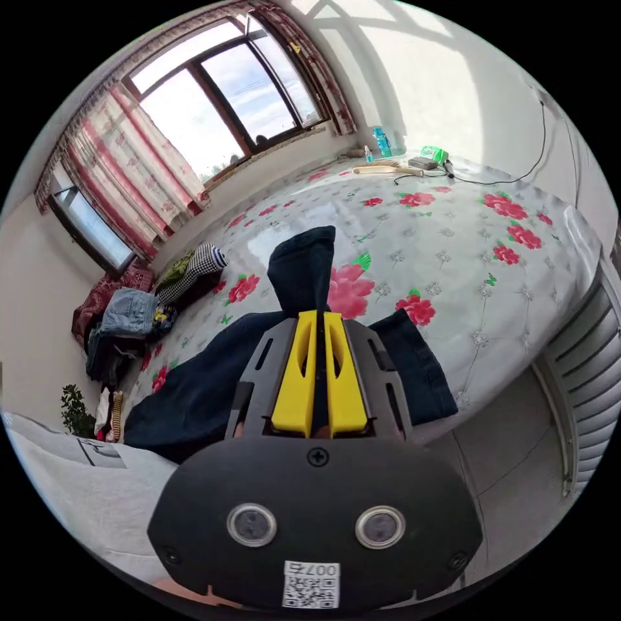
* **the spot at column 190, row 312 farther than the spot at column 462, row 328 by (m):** 0.55
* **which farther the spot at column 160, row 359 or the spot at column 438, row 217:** spot at column 160, row 359
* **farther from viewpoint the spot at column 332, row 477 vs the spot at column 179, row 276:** spot at column 179, row 276
